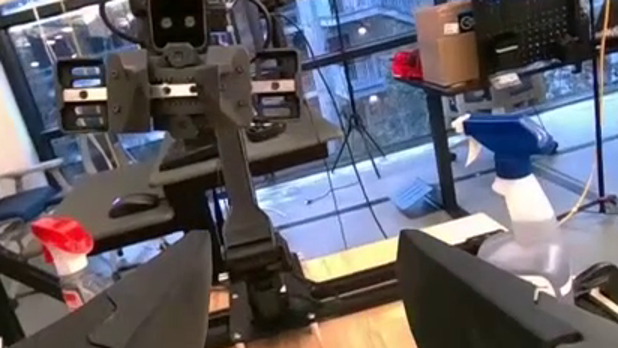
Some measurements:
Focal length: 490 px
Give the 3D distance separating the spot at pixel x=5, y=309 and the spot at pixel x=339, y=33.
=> 3.34 m
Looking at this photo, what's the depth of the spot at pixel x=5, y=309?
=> 0.63 m
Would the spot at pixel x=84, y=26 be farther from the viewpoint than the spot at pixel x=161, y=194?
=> yes
